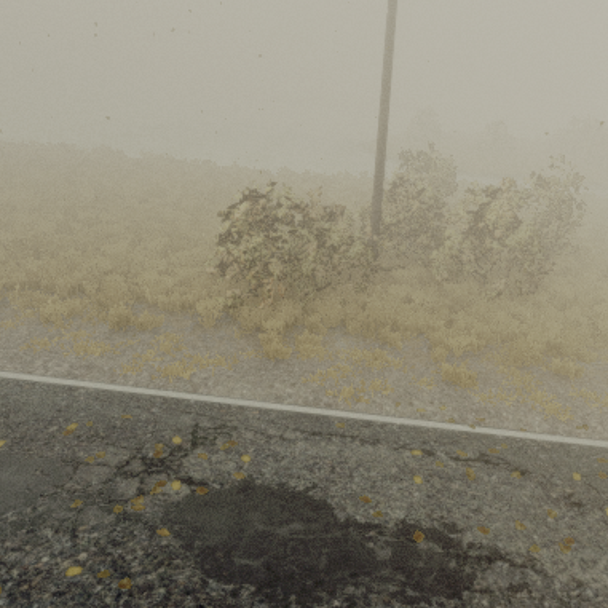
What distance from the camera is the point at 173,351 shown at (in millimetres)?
10382

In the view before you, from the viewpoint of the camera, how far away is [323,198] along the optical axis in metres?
20.6

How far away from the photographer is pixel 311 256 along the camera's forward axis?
1136 centimetres

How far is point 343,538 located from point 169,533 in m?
2.00

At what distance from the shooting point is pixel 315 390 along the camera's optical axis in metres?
9.19

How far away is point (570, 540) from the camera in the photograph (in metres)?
5.91

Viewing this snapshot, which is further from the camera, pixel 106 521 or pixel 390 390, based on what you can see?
pixel 390 390

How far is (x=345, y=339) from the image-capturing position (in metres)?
10.9

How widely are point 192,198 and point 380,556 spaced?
15943 millimetres

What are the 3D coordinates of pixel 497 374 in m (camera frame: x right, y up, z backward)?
(3.80, -1.37, -9.66)

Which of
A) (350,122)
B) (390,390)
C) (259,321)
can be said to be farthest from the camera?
(350,122)

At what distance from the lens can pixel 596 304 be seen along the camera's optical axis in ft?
42.5

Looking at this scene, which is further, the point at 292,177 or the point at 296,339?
the point at 292,177

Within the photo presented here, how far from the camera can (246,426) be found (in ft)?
26.3

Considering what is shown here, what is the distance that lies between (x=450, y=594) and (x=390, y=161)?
97.3ft

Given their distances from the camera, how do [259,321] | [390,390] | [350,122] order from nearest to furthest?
[390,390]
[259,321]
[350,122]

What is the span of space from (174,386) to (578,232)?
15364 mm

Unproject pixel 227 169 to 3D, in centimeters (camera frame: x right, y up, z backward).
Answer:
(-356, 651, -2506)

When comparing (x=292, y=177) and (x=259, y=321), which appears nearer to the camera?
(x=259, y=321)
